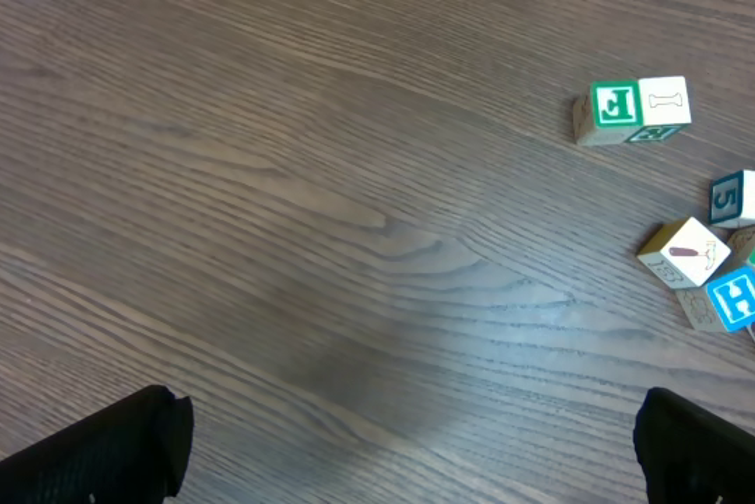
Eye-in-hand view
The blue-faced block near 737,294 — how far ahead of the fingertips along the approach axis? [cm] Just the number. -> 15.4
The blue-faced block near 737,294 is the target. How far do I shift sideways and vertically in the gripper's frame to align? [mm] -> right: 199, then down: 64
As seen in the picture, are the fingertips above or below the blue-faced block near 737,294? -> below
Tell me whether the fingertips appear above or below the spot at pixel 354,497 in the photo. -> above
